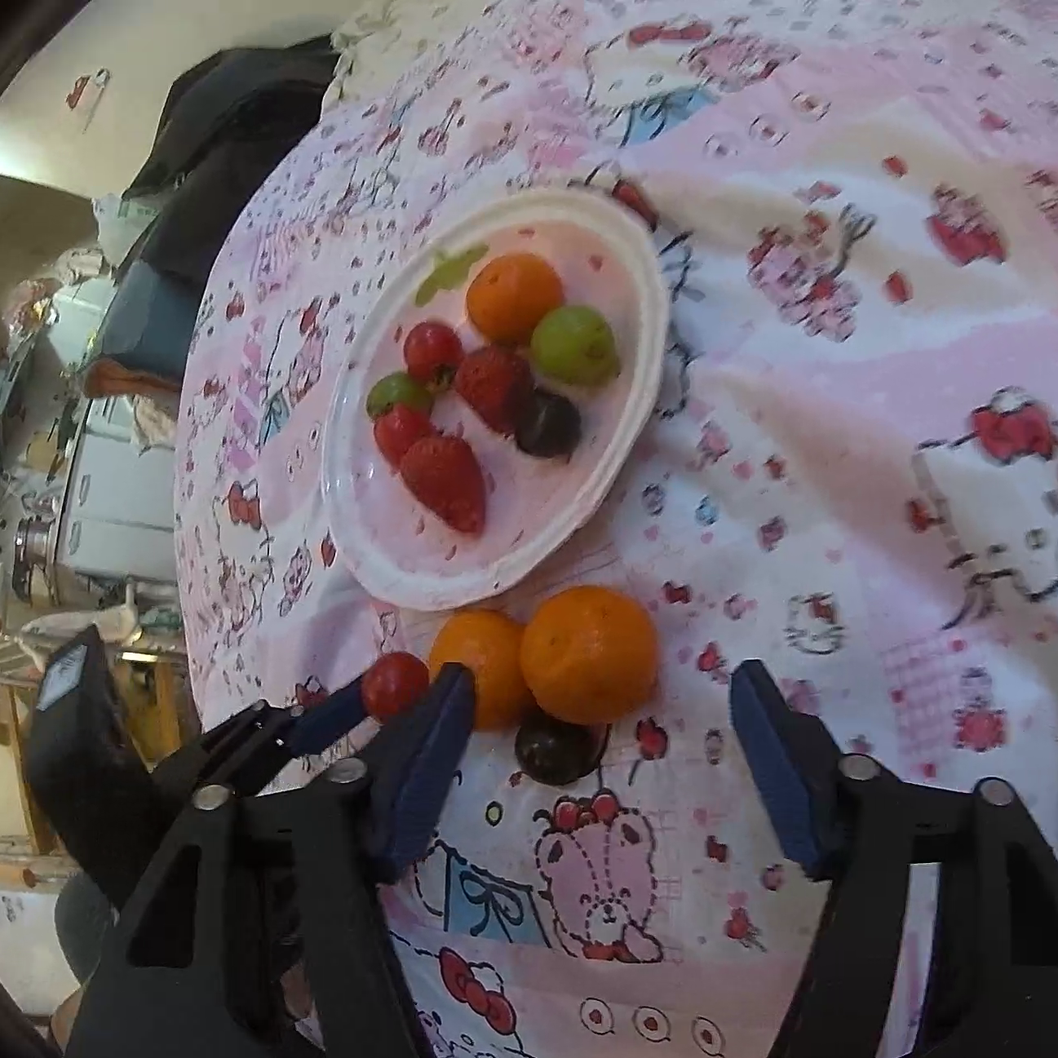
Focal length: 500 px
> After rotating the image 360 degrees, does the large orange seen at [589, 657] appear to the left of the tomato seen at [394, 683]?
no
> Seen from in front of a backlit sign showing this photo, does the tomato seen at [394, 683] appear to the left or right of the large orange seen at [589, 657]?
left
